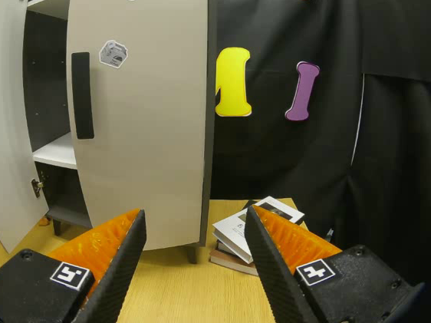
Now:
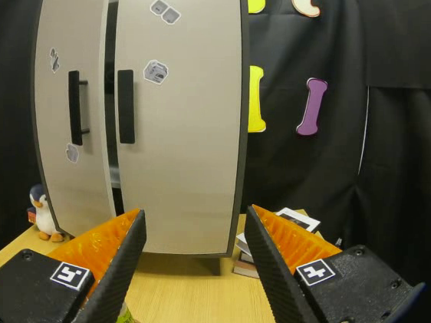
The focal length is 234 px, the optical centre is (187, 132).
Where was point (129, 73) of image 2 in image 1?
[84, 56]
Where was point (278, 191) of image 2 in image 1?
[264, 178]
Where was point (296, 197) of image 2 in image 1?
[283, 185]
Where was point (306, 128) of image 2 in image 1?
[296, 113]
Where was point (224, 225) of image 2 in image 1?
[194, 212]
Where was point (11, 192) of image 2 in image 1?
hidden
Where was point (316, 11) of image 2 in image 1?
out of view
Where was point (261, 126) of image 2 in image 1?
[246, 110]
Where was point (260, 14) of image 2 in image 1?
out of view
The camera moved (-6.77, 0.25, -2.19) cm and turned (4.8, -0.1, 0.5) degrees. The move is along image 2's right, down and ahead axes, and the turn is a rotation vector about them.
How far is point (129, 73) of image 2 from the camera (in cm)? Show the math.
Same point in image 1: (84, 56)
Lens distortion: too large to triangulate
Depth ~ 39.4 cm
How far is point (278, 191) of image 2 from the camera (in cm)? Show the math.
Same point in image 1: (264, 178)
Lens distortion: too large to triangulate
Depth ~ 101.2 cm
